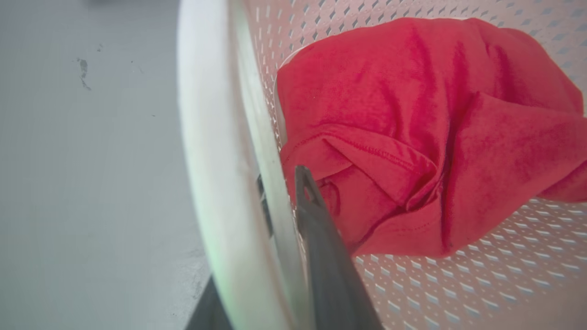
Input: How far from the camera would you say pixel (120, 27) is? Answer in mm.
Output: About 269mm.
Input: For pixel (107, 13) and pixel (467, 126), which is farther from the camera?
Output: Pixel (107, 13).
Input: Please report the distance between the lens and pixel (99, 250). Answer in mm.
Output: About 260mm.
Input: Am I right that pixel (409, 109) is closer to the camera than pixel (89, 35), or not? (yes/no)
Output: Yes.
